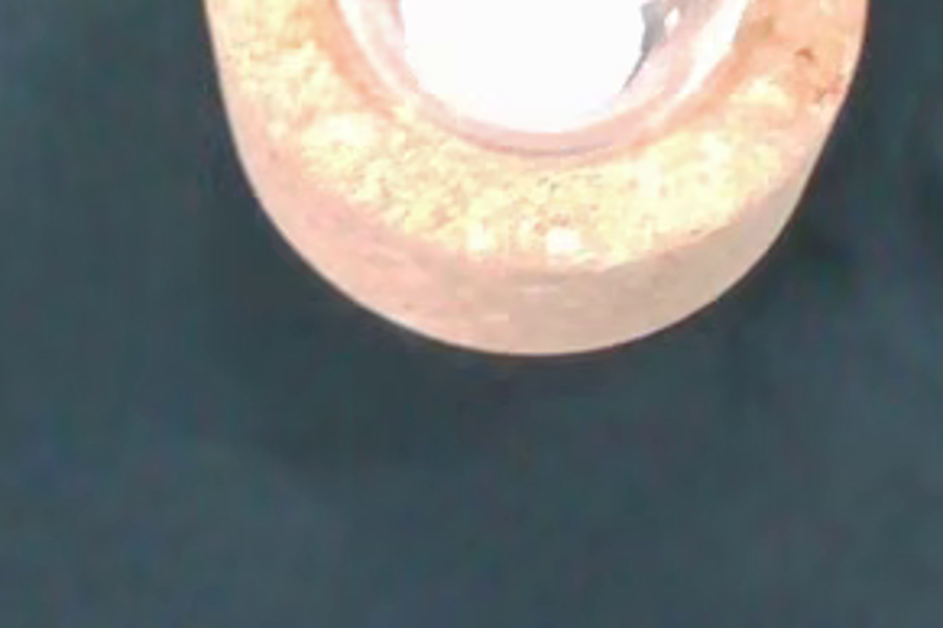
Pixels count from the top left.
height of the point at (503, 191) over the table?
2.7 centimeters.
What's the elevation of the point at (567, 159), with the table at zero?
2.8 centimeters.
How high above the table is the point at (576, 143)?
2.8 centimeters.
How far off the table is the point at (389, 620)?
0.0 centimeters.
